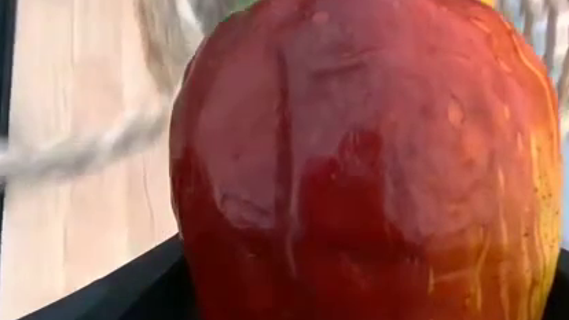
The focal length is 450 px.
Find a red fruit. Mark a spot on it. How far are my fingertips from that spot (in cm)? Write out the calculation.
Where the fingertips would meet: pixel (356, 237), depth ≈ 10.9 cm
Red fruit: pixel (366, 139), depth ≈ 6.3 cm
Forward = object depth - fingertip depth = 6.3 - 10.9 = -4.6 cm
Right of the fingertips ≈ -0.3 cm
Down from the fingertips ≈ -2.2 cm
Total distance = sqrt(forward^2 + right^2 + down^2) = sqrt((-4.6)^2 + (-0.3)^2 + (-2.2)^2) = 5.1 cm
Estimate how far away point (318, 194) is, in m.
0.063
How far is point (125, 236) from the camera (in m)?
0.359
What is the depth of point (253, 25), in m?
0.071
